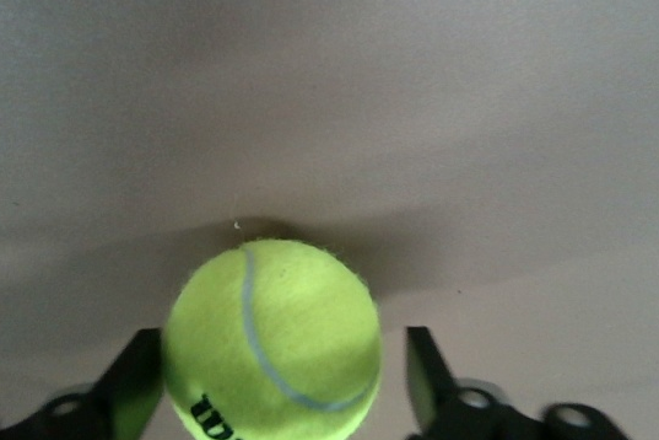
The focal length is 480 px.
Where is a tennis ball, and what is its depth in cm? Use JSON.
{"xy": [273, 333], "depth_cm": 12.4}
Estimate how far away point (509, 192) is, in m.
0.17
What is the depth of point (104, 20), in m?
0.13
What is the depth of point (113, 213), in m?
0.16
